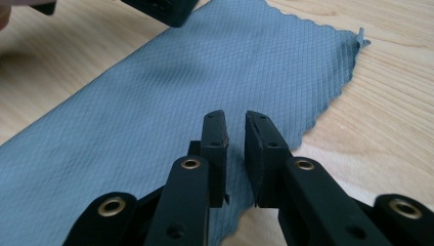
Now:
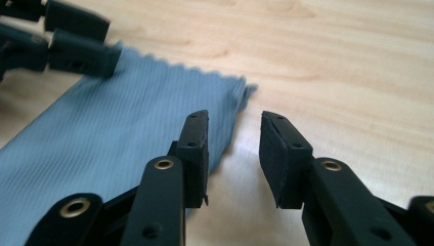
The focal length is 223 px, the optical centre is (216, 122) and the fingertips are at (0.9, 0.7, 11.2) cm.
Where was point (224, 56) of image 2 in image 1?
[333, 16]
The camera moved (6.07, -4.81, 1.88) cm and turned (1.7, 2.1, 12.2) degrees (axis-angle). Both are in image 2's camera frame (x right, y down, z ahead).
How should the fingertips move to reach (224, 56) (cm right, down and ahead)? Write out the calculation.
Same point in image 1: (333, 16)
Lens distortion: small
With the camera's turn undone = (333, 16) rotated by (-1.7, -2.1, -12.2) degrees = (298, 5)
Parallax in x = 298 - 224 = 74 px
Pixels from centre = 298 - 216 = 82 px
Depth = (focal length * move right - pixels from centre * move ahead) / parallax = (223 * 6.07 - 82 * 1.88) / 74 = (1353.61 - 154.16) / 74 = 1199.45 / 74 = 16.2 cm
Right of the camera = (x - centre x) * depth / focal length = (224 - 216) * 16.2 / 223 = 0.6 cm
Down from the camera = (y - centre y) * depth / focal length = (56 - 122) * 16.2 / 223 = -4.8 cm
From the fingertips = (right, down, depth) - fingertips = (0.6, -4.8, 16.2) - (0.9, 0.7, 11.2) = (-0.3, -5.5, 5.0) cm
Between the fingers? no
